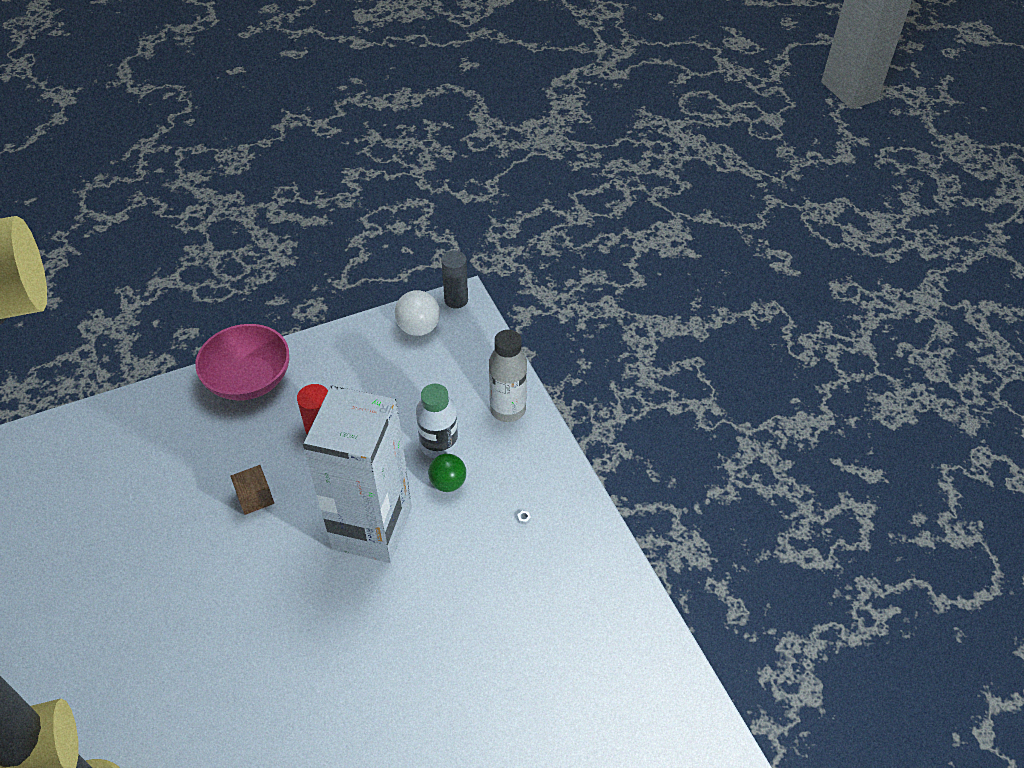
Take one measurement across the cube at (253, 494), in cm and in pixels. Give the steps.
Physical span ~ 4.6 cm
Endpoints: (245, 470), (259, 509)
Span in pixels = sqrt((259 - 245)**2 + (509 - 470)**2) = 41 px
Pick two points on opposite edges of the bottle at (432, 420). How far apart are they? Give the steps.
Physical span ~ 4.4 cm
Endpoints: (417, 422), (456, 418)
Span in pixels = sqrt((456 - 417)**2 + (422 - 418)**2) = 39 px
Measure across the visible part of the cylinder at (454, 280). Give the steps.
Physical span ~ 7.5 cm
Endpoints: (453, 251), (456, 307)
Span in pixels = sqrt((456 - 453)**2 + (307 - 251)**2) = 56 px
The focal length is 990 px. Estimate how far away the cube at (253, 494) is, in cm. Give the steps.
Distance = focal length * physical span / span in pixels = 990 * 4.6 / 41 = 111.1 cm
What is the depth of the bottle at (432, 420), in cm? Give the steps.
Distance = focal length * physical span / span in pixels = 990 * 4.4 / 39 = 111.7 cm
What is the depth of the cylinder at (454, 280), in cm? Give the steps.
Distance = focal length * physical span / span in pixels = 990 * 7.5 / 56 = 132.6 cm
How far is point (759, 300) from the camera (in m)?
2.457
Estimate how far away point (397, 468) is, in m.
1.006
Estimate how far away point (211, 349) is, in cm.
121.2
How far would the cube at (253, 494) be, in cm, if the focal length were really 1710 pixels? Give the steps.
Distance = focal length * physical span / span in pixels = 1710 * 4.6 / 41 = 191.9 cm
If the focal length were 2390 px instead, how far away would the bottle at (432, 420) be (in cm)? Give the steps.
Distance = focal length * physical span / span in pixels = 2390 * 4.4 / 39 = 269.6 cm
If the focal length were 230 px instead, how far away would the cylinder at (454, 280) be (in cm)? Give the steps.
Distance = focal length * physical span / span in pixels = 230 * 7.5 / 56 = 30.8 cm
